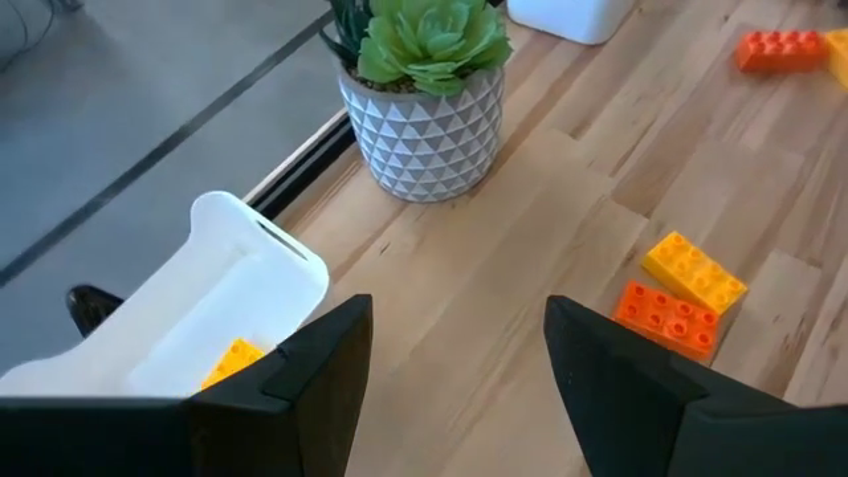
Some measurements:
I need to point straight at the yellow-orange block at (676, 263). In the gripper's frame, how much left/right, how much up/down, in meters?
0.175 m to the right and 0.068 m down
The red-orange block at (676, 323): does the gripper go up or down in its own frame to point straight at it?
down
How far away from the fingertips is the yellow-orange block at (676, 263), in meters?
around 0.273 m
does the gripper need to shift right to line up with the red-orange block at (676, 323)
yes
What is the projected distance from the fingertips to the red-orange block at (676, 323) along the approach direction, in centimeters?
around 16.2 cm
